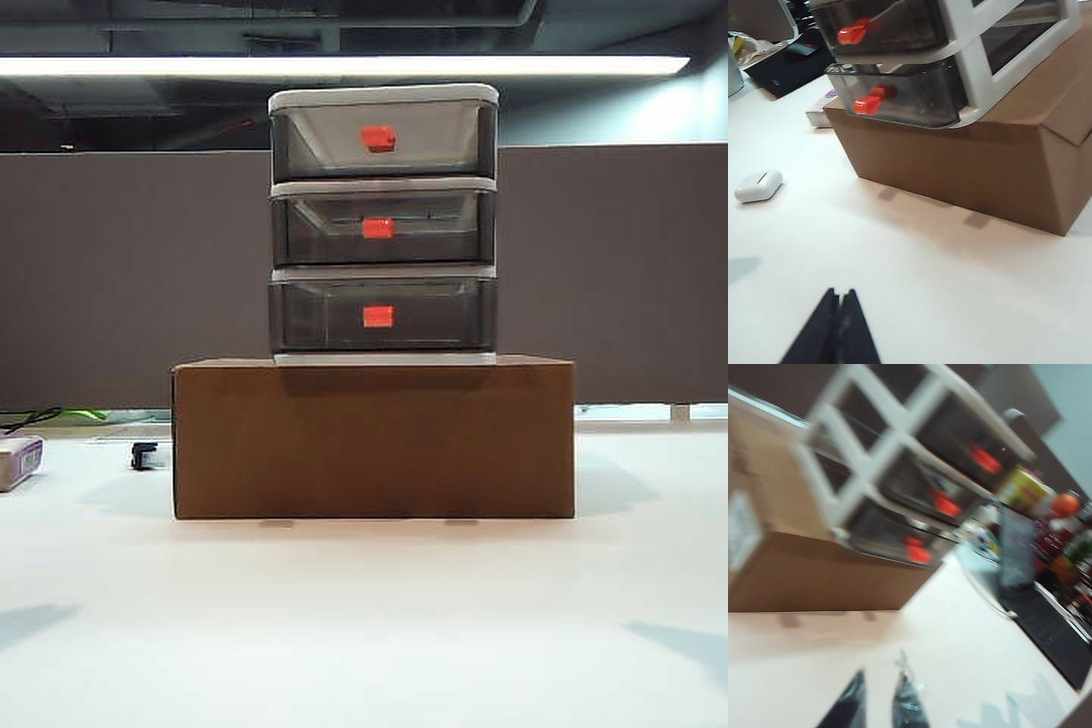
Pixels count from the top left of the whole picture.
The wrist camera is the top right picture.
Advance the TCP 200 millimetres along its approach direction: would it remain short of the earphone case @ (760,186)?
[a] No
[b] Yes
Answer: b
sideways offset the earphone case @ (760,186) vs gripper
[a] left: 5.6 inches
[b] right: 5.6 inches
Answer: a
